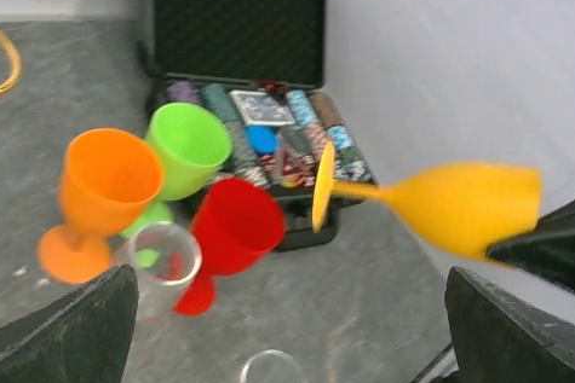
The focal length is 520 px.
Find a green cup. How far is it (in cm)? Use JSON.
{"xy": [188, 135], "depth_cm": 56.2}
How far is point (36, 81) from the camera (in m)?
0.67
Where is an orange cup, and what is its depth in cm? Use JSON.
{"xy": [113, 174], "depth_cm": 49.6}
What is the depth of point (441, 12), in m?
0.83
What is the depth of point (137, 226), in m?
0.63
